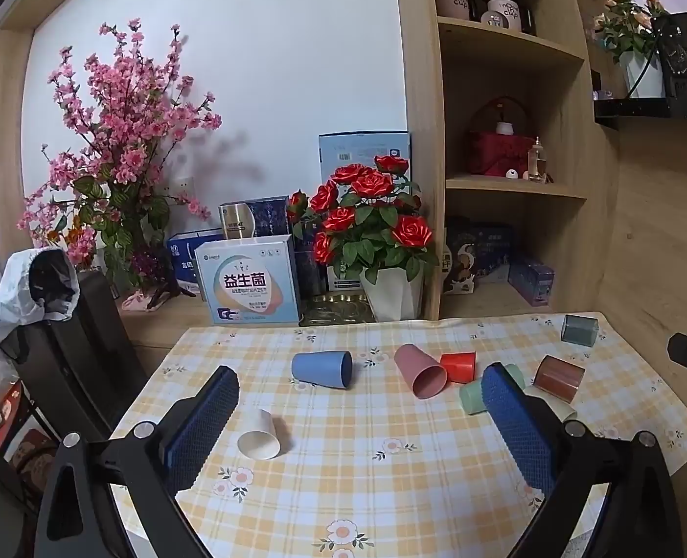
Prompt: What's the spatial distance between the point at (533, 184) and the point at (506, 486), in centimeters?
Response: around 63 centimeters

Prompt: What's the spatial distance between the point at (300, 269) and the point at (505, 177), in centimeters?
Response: around 66 centimeters

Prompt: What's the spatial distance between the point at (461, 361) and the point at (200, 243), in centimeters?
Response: around 91 centimeters

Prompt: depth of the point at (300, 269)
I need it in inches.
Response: around 36 inches

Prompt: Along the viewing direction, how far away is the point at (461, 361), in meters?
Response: around 0.52 meters

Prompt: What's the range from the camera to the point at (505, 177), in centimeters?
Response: around 70 centimeters

